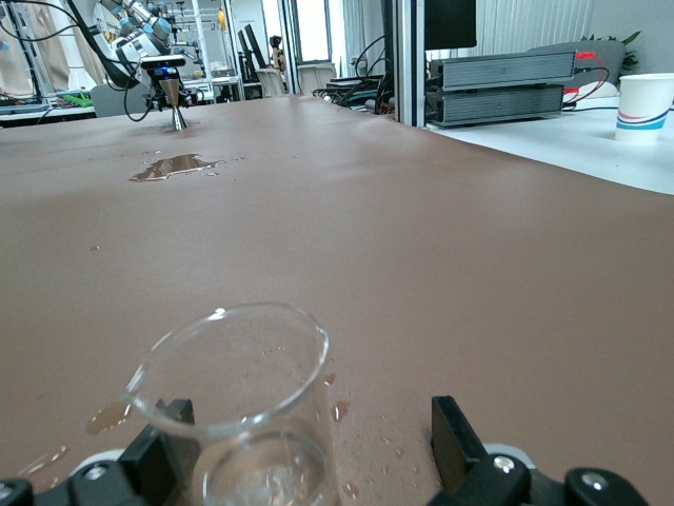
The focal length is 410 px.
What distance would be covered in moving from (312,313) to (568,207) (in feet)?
0.813

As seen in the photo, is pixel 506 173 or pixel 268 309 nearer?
pixel 268 309

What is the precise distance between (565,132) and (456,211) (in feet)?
1.456

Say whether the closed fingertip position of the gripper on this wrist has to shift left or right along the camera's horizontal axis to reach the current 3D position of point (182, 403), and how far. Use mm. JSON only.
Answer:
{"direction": "left", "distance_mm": 44}

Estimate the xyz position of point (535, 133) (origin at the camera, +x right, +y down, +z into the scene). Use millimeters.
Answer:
(328, -203, 678)

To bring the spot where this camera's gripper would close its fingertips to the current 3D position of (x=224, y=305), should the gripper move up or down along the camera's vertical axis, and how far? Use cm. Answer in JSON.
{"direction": "up", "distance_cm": 2.9}

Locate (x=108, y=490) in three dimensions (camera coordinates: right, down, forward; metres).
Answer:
(-0.054, 0.056, 0.095)

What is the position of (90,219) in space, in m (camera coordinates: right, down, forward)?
(-0.259, -0.036, 0.419)

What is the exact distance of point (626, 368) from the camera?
172 mm

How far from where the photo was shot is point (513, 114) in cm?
78.8

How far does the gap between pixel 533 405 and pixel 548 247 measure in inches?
6.01

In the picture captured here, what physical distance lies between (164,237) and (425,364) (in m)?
0.264

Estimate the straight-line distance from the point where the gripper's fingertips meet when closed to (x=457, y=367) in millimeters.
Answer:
67

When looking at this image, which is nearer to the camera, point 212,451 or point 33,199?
point 212,451

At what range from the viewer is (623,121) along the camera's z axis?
568 mm

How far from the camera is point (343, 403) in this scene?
16.9 centimetres

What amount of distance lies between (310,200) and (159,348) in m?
0.238

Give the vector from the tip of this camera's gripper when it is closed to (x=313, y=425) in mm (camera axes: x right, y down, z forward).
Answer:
(1, 6, -6)

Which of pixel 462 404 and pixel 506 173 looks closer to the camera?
pixel 462 404

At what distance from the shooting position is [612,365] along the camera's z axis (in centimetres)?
17.4

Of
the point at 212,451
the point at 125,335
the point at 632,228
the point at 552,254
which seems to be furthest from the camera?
the point at 632,228

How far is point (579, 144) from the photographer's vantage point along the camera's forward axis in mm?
582

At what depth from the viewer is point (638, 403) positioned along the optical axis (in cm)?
15.5

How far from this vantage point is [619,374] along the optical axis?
0.169m

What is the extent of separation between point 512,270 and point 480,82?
2.031 ft

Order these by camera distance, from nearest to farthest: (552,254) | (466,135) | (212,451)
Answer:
1. (212,451)
2. (552,254)
3. (466,135)

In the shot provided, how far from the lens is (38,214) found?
45.4 cm
